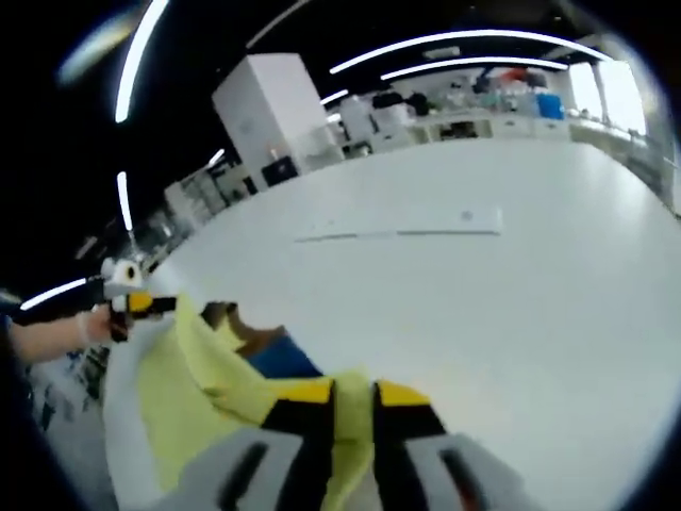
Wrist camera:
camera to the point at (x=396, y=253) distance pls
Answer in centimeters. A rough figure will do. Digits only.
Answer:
23
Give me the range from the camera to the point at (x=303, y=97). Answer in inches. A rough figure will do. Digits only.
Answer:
90
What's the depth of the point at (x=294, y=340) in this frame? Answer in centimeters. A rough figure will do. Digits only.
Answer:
18
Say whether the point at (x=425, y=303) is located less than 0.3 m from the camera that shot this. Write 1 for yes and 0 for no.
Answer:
1
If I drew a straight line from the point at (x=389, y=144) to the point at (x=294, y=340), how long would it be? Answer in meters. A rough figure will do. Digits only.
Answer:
2.19
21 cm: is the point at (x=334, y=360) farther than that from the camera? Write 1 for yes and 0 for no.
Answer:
0
